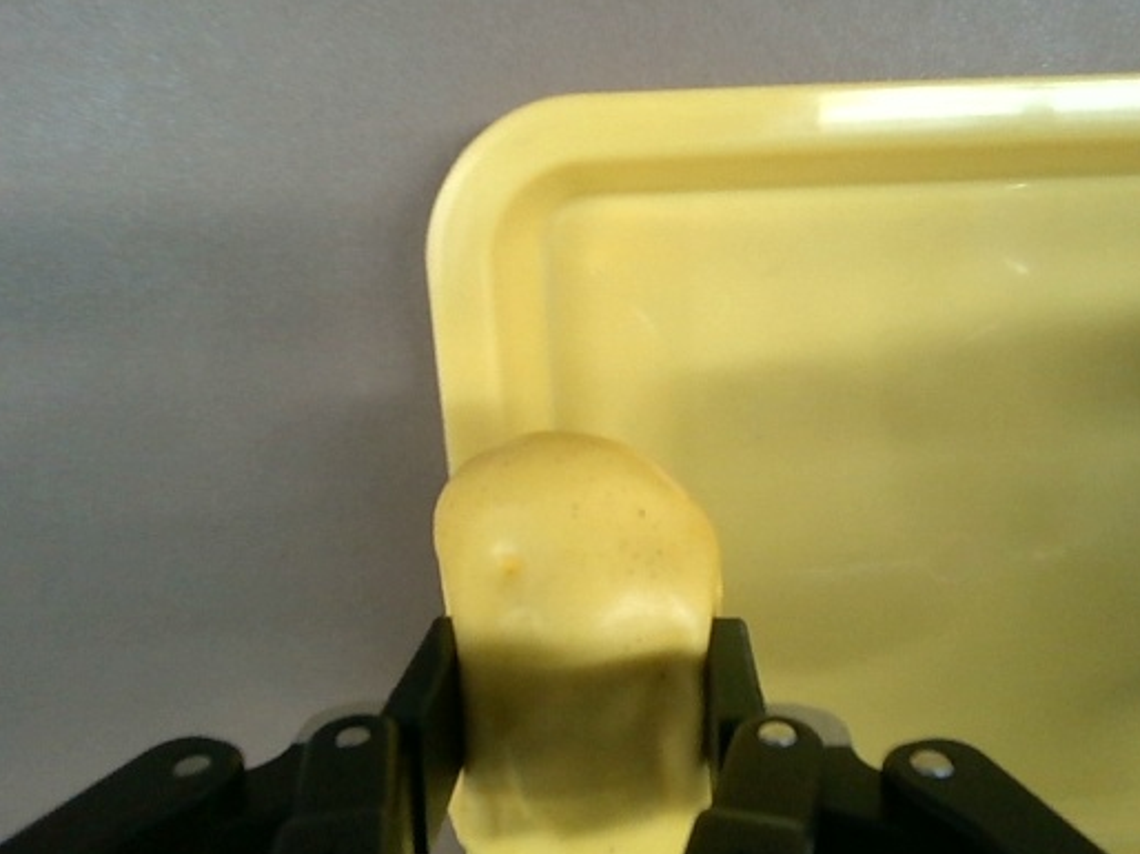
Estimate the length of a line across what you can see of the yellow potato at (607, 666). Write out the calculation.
True size ≈ 3.9 cm
Opposite edges: (462, 666), (699, 666)
Apparent size = 699 − 462 = 237 px
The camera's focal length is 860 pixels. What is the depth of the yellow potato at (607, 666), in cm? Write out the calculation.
Distance = focal length × true size / apparent size = 860 × 3.9 / 237 = 14.2 cm
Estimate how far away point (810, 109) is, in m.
0.195
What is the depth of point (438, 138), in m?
0.216
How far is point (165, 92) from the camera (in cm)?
21.0
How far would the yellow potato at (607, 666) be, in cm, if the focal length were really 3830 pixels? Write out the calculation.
Distance = focal length × true size / apparent size = 3830 × 3.9 / 237 = 63.0 cm
